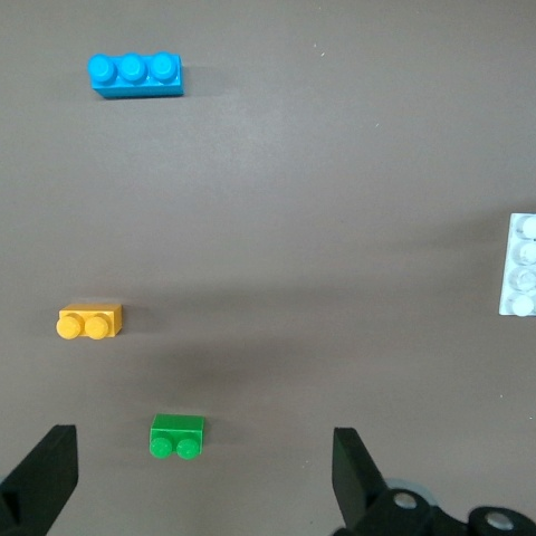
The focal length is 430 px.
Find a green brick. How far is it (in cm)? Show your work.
Position in the image: (178, 434)
Edge pixels: (150, 435), (202, 438)
Span in the image = √((202 − 150)² + (438 − 435)²) = 52 px
Real span ≈ 6.3 cm
Distance = focal length × real span / span in the image = 430 × 6.3 / 52 = 52.1 cm
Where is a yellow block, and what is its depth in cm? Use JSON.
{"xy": [95, 321], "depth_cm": 47.7}
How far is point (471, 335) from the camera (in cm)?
55.0
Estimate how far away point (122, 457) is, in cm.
56.6
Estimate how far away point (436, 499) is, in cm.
58.6
